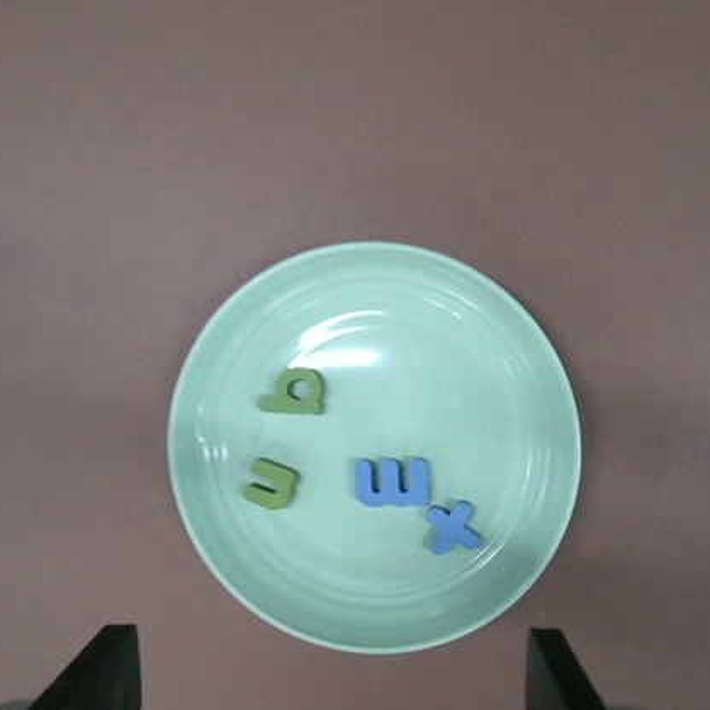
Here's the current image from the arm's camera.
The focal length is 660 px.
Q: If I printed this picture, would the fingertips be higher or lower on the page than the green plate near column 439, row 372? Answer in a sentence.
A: In the picture, the fingertips appear lower than the green plate near column 439, row 372.
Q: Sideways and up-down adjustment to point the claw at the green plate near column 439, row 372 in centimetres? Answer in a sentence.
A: For the TCP to aim directly at the green plate, the required in-plane correction is 4.2 cm to the right and 6.8 cm up.
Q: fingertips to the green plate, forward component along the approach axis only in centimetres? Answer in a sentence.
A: Depth-wise, along the approach, the green plate lies in front of the fingers by 17.1 cm.
